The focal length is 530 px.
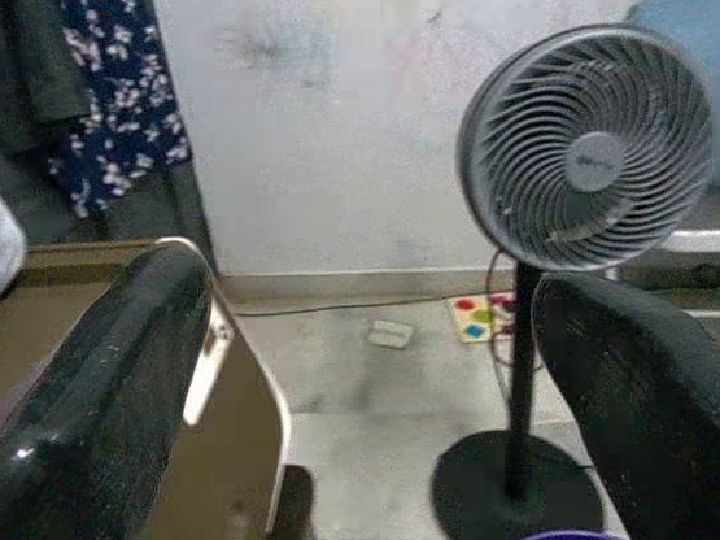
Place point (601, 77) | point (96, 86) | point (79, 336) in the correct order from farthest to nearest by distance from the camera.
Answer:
1. point (96, 86)
2. point (601, 77)
3. point (79, 336)

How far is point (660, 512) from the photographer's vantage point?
0.071m

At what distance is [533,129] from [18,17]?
0.689 meters

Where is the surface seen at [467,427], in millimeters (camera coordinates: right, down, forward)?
(218, 321, 1092)

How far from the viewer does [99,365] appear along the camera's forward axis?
0.203 ft

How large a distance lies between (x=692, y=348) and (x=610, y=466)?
0.080ft

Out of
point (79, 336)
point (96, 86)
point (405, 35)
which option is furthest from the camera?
point (405, 35)

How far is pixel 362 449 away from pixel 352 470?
0.170 ft

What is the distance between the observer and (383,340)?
133.1cm

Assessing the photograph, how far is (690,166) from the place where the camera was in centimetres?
56.0

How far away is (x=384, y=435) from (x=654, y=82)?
803 mm

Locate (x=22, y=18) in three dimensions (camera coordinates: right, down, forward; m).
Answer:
(-0.460, -0.343, 0.693)

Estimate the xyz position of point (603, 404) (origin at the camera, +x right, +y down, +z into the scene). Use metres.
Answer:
(0.038, 0.021, 0.083)

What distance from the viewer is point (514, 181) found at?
56.7 centimetres

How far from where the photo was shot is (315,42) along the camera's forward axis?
4.037ft

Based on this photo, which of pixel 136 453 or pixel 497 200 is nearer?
pixel 136 453

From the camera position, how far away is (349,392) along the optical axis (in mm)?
1196

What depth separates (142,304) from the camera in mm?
73

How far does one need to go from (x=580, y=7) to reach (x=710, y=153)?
0.765 meters

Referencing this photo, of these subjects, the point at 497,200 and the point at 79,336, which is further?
the point at 497,200

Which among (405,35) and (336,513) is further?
(405,35)

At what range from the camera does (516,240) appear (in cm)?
58.7
